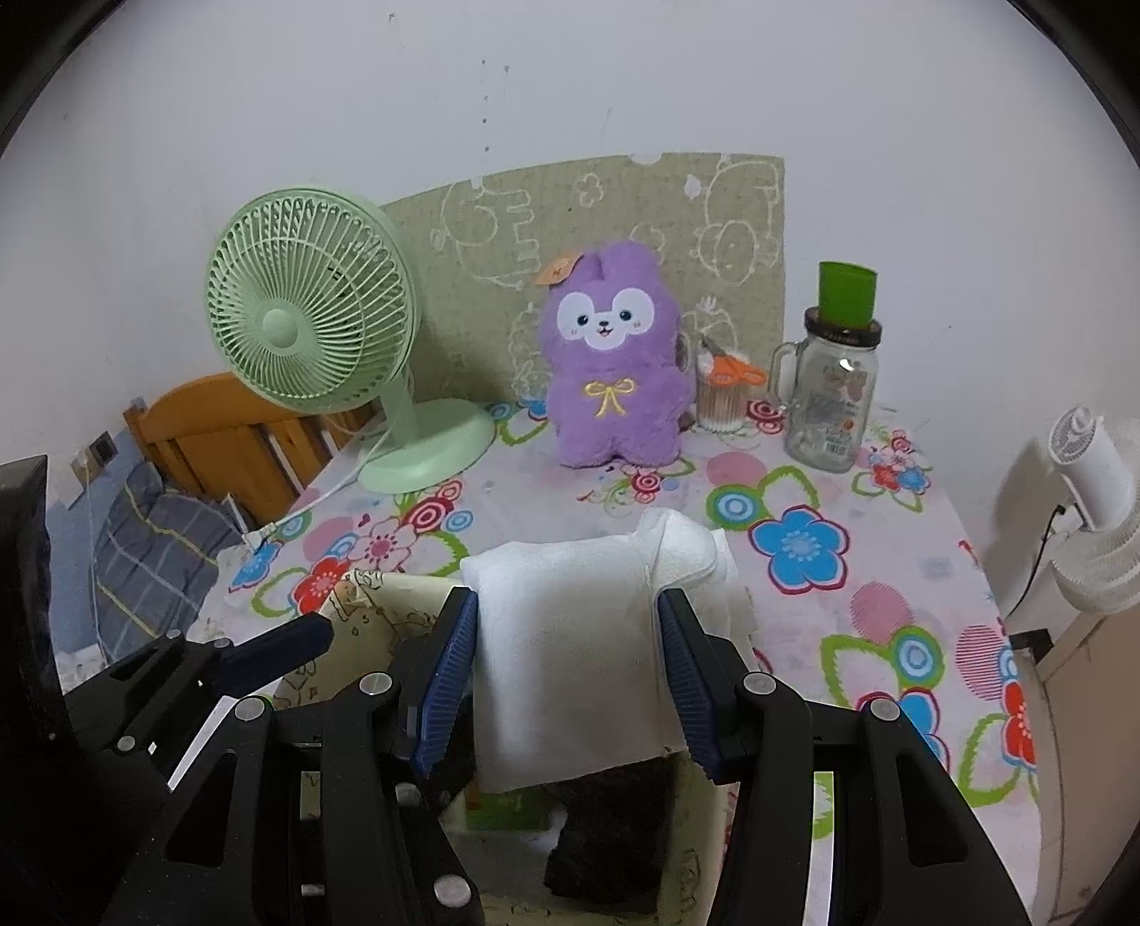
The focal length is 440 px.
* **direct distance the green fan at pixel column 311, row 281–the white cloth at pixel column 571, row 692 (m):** 0.327
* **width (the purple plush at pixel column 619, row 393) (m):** 0.119
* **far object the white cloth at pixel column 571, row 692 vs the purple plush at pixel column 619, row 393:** purple plush
